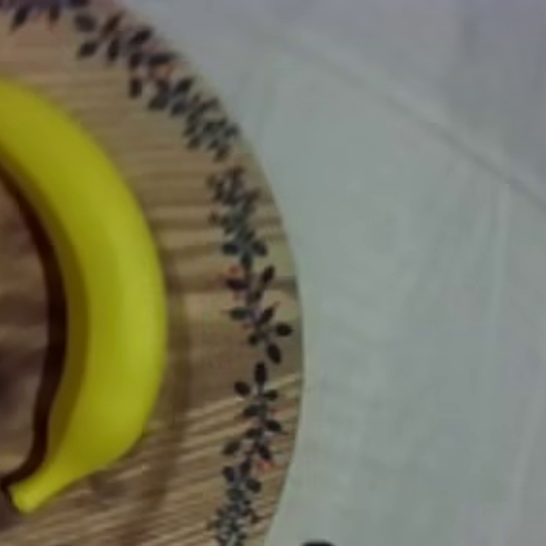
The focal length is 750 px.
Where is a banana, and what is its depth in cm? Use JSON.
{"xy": [35, 140], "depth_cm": 24.3}
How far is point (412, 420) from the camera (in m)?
0.362
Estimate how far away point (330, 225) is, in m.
0.329
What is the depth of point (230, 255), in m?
0.295
